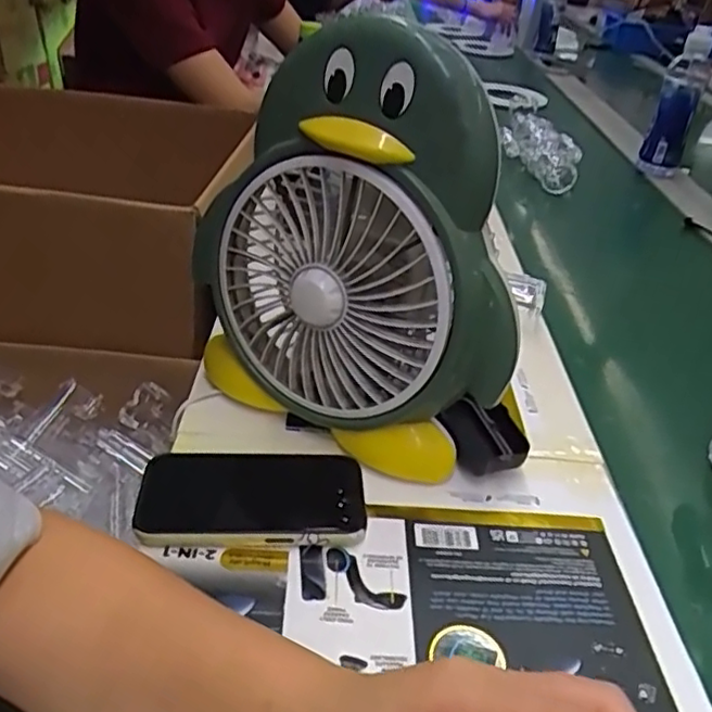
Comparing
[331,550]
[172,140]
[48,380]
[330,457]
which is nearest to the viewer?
[331,550]

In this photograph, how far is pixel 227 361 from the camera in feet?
1.81

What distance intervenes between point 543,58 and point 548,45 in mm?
44

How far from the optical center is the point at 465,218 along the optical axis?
1.396 feet

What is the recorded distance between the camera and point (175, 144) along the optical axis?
1.07m

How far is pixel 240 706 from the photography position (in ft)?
0.91

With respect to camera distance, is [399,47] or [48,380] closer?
[399,47]

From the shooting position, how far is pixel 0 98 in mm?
1127

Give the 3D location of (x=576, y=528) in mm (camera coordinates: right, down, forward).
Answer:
(156, 121, 482)

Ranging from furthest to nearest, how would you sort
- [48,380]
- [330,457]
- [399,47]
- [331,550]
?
[48,380]
[330,457]
[331,550]
[399,47]

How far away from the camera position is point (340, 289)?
17.80 inches

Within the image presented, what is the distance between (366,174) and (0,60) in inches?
92.75

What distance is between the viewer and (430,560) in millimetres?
446

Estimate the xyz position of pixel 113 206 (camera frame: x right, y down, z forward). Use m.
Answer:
(-0.289, -0.178, 0.815)

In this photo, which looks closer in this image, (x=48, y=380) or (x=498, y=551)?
(x=498, y=551)

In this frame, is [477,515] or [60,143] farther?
[60,143]

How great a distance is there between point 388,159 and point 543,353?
1.012 feet

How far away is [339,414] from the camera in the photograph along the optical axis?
0.50 meters

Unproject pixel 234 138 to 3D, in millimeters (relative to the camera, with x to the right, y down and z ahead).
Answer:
(-186, -334, 1051)

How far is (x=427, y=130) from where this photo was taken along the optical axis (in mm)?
427

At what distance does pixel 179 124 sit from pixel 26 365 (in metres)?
0.50

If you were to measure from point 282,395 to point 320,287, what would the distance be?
110 mm

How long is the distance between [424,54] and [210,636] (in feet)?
1.08
